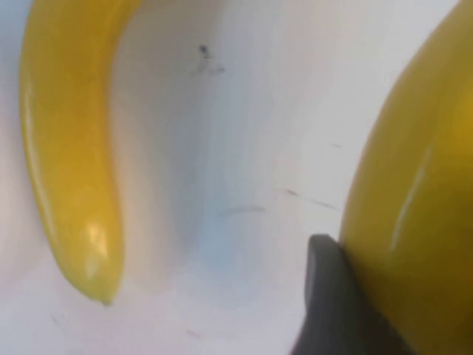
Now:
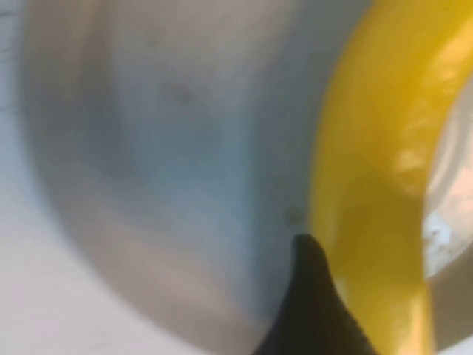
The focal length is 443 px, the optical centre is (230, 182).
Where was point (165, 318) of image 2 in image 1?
out of view
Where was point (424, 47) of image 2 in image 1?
out of view
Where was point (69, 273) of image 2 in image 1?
out of view
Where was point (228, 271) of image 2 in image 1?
out of view
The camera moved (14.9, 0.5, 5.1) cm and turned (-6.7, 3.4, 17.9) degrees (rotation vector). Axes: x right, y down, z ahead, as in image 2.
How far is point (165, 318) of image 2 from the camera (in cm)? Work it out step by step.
In image 1: out of view, so can't triangulate
Depth ≈ 18.4 cm
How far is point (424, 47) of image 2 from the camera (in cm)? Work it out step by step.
In image 1: out of view, so can't triangulate
Depth ≈ 14.1 cm
